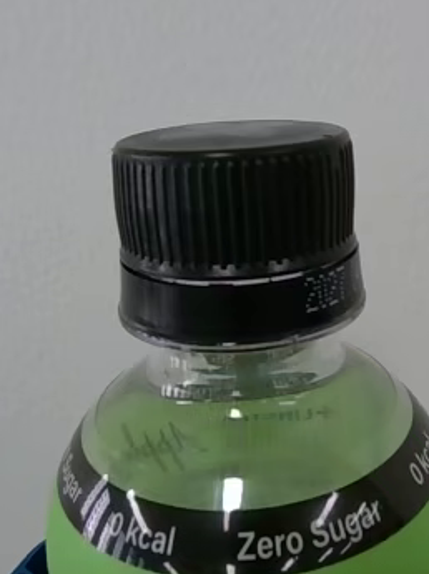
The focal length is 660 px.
Of pixel <424, 100> and pixel <98, 341>, the one farther from the camera is pixel <98, 341>.
Of pixel <4, 451> and pixel <44, 163>, the one farther from the camera is pixel <4, 451>.
Pixel <22, 243> lies at roughly 8.3 inches from the camera.
